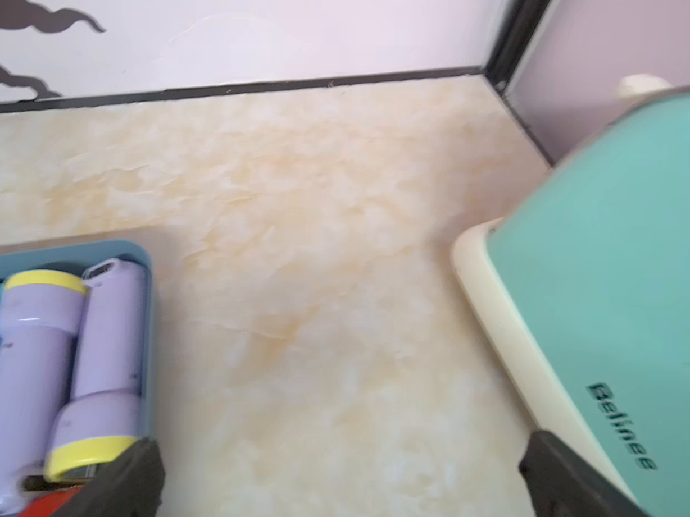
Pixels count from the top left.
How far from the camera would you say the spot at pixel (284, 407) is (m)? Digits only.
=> 0.257
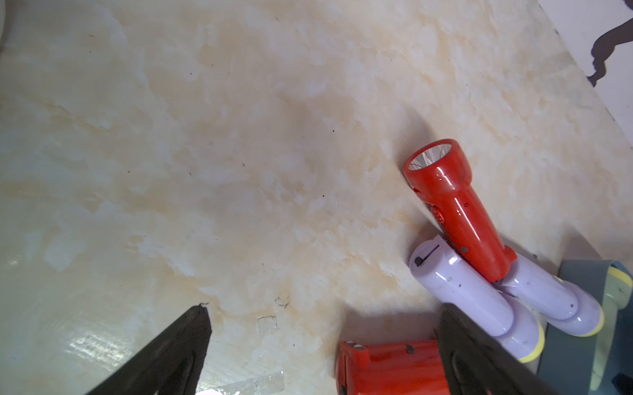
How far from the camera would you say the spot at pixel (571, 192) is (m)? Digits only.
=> 0.310
